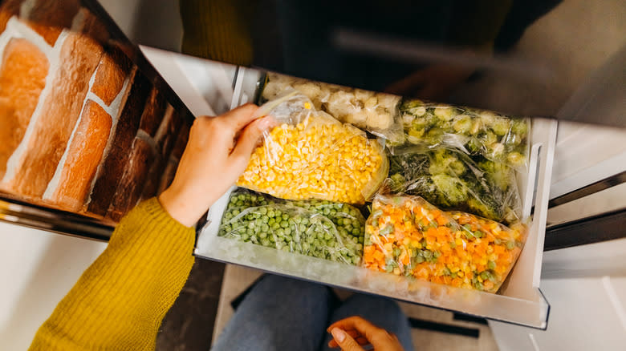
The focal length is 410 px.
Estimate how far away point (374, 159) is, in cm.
51.4
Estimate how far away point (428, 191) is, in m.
0.527
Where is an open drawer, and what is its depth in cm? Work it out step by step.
Location: (400, 288)
Opposite edges: (194, 252), (541, 252)
Size in the image = 541 - 194 = 347 px
Real size ~ 40.0 cm
Depth = focal length * real size / size in the image = 410 * 40.0 / 347 = 47.3 cm
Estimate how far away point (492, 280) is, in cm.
48.3
